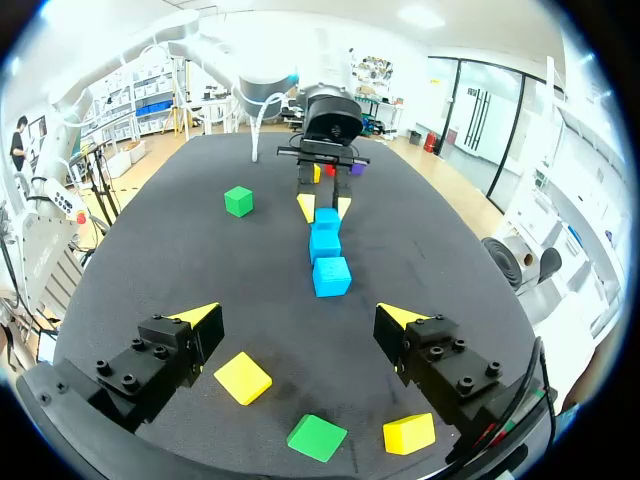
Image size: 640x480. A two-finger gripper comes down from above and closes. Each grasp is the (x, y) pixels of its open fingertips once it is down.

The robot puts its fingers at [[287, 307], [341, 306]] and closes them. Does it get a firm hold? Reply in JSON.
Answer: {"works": false, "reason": "misses"}

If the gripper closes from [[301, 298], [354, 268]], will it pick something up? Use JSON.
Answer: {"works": true}

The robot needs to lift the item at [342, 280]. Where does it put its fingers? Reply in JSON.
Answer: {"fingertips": [[304, 283], [352, 280]]}

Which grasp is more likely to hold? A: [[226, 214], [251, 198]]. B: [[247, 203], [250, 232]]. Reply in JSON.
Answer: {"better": "A", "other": "finger_hits_object"}

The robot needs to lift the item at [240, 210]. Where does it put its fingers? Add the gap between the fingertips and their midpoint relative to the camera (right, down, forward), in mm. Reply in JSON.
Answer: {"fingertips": [[221, 198], [257, 216]], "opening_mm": 78, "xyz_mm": [-100, -38, 300]}

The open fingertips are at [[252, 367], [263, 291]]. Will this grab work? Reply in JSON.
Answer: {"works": false, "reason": "finger_hits_object"}

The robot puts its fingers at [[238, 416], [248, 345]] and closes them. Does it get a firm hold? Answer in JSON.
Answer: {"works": true}

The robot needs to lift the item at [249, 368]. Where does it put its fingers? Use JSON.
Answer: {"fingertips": [[225, 359], [271, 404]]}

